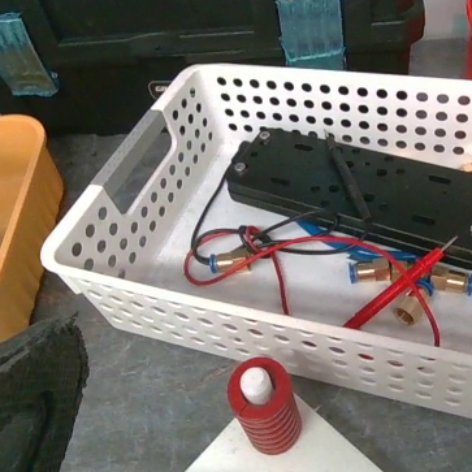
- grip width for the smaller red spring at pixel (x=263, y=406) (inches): 1.1
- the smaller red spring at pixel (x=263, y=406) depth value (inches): 9.0
